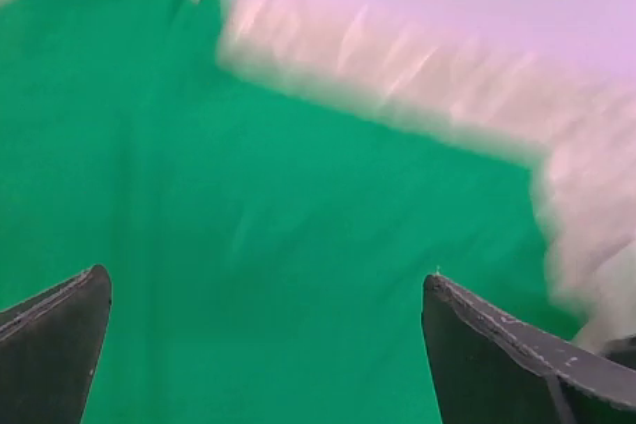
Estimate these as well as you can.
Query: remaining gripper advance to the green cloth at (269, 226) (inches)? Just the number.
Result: 7.8
